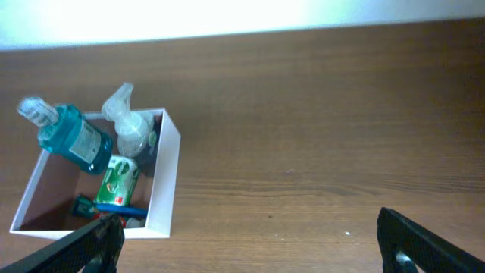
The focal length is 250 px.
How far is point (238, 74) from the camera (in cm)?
55.1
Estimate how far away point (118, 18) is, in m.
0.582
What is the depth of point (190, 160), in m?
0.457
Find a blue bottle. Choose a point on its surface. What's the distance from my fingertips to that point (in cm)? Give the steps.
Where the fingertips would meet: pixel (239, 226), depth ~ 9.5 cm
Blue bottle: pixel (70, 137), depth ~ 37.2 cm
Forward = object depth - fingertip depth = 37.2 - 9.5 = 27.7 cm
Right of the fingertips ~ -25.9 cm
Down from the fingertips ~ -3.2 cm
Straight-line distance = sqrt(forward**2 + right**2 + down**2) = sqrt(27.7**2 + (-25.9)**2 + (-3.2)**2) = 38.1 cm
